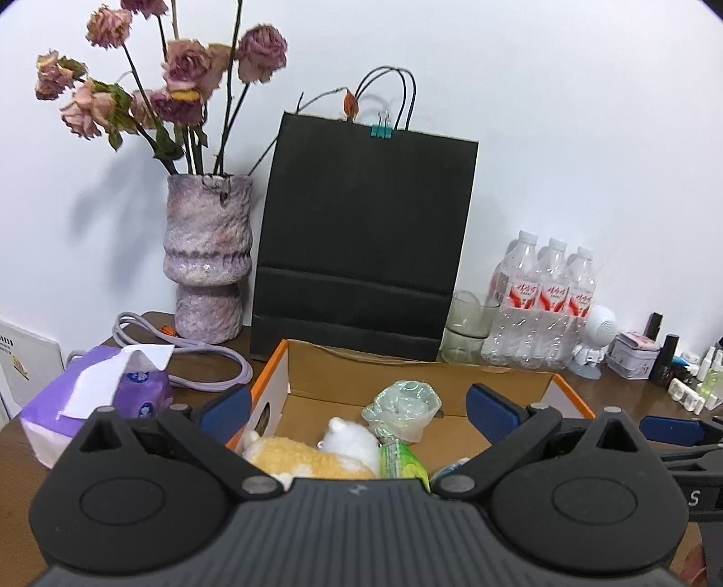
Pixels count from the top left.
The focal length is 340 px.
Q1. The mottled purple vase at (208, 258) and the spot at (447, 300): distance, in inches? Just the number.
A1. 12.2

Q2. Please tell me the depth of the mottled purple vase at (208, 258) as seen from the camera. (in inches) Just the number.
A2. 15.7

Q3. What's the depth to the spot at (382, 417), in inches? Just the number.
A3. 12.1

Q4. how far away is the spot at (447, 300) from the camera in this shot
(in inches) Just the number.
A4. 16.4

Q5. Work out which of the spot at (265, 458) and the spot at (127, 468) is closer to the camera.
A5. spot at (127, 468)

Q6. The spot at (272, 322) further away than the spot at (502, 555)?
A6. Yes

